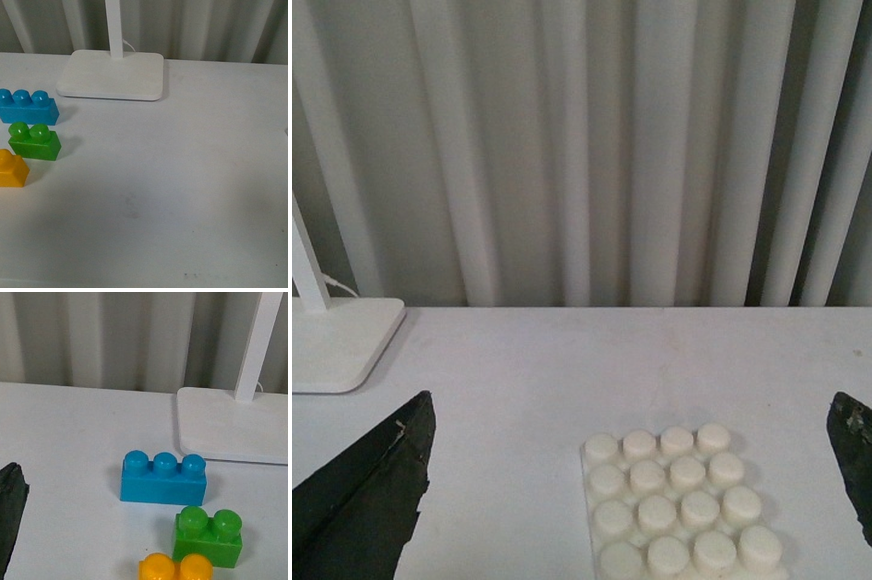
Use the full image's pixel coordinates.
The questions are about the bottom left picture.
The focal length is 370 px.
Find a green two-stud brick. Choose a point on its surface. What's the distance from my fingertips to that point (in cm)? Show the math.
Where the fingertips would meet: pixel (175, 475), depth ~ 10.2 cm
Green two-stud brick: pixel (210, 534), depth ~ 34.8 cm
Ahead = object depth - fingertip depth = 34.8 - 10.2 = 24.6 cm
Right of the fingertips ~ 5.7 cm
Down from the fingertips ~ 10.1 cm
Total distance = sqrt(ahead**2 + right**2 + down**2) = sqrt(24.6**2 + 5.7**2 + 10.1**2) = 27.2 cm
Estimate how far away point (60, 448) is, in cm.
51.2
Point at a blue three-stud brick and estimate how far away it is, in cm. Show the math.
Location: (163, 477)
Edge pixels: (122, 475), (206, 481)
Span in the image = sqrt((206 - 122)**2 + (481 - 475)**2) = 84 px
True span ~ 9.3 cm
Distance from the camera = focal length * true span / span in the image = 370 * 9.3 / 84 = 41.0 cm
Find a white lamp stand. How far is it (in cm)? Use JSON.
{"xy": [256, 427], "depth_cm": 55.7}
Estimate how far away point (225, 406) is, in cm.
60.5
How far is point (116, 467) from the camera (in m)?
0.481
